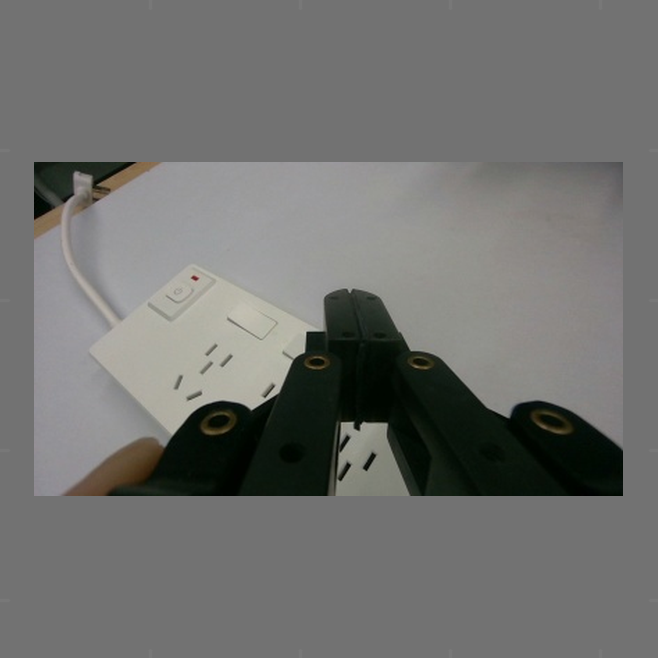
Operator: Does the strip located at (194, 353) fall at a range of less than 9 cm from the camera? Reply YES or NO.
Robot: NO
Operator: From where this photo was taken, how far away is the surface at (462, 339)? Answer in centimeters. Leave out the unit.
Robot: 17.4
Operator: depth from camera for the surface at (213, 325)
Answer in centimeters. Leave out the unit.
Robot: 17.8
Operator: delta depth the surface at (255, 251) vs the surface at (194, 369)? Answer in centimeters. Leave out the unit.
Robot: 8.8
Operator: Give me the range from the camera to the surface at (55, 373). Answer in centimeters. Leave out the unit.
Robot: 20.8
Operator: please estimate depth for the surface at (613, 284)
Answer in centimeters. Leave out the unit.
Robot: 17.9
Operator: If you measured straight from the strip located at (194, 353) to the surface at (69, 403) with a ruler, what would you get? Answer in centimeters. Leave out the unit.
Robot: 9.9
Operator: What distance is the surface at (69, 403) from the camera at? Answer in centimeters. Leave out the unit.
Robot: 19.1
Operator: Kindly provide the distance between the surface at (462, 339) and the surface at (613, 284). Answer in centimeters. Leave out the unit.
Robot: 9.9
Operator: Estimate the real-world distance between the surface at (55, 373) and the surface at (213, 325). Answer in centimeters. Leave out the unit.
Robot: 12.9
